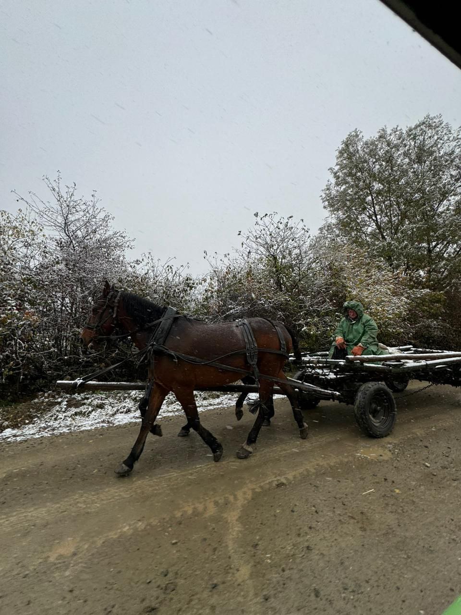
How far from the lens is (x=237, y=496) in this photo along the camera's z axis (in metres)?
3.08

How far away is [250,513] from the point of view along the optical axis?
9.27 feet

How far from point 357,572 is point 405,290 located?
1085 cm

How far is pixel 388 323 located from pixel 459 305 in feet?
21.8

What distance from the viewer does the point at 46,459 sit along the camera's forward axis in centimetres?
398

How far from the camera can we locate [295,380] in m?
4.87

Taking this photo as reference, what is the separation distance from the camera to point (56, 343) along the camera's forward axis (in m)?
6.79

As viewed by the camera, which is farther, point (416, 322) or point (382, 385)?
point (416, 322)

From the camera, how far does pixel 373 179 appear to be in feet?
51.5

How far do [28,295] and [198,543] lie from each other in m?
5.80

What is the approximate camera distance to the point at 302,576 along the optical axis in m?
2.15

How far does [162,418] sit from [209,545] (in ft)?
11.0

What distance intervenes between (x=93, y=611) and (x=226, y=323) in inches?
120

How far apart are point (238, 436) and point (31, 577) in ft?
9.54

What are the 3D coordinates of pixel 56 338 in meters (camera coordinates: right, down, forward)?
(-3.66, 0.64, 6.79)

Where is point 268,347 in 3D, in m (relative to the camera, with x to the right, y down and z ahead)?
(0.50, 0.53, 4.30)

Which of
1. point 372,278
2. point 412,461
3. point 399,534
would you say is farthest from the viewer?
point 372,278

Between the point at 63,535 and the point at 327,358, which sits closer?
the point at 63,535

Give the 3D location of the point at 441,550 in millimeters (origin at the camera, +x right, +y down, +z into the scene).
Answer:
(1519, 1747, 2328)

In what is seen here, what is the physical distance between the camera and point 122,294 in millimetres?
4020

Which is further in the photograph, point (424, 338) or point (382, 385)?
point (424, 338)

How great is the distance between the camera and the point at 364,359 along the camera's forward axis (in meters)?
4.41

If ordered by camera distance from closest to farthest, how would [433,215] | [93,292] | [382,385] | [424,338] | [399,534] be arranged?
[399,534]
[382,385]
[93,292]
[424,338]
[433,215]
